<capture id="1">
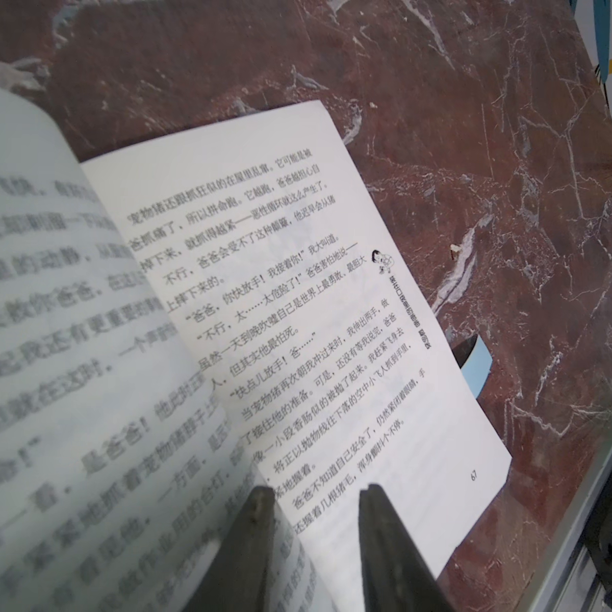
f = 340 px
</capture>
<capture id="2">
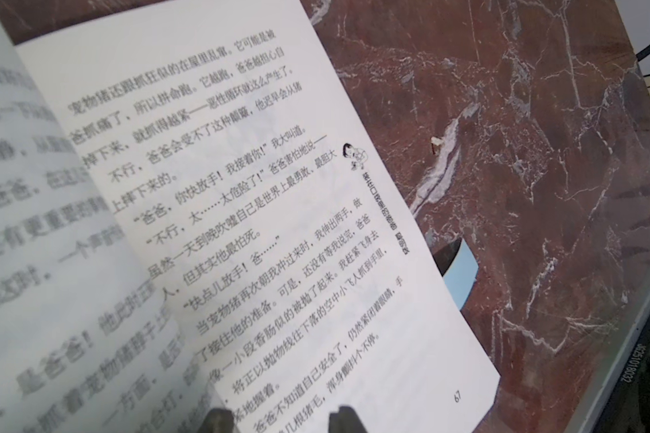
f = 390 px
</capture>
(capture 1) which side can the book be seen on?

left

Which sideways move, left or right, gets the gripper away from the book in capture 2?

right

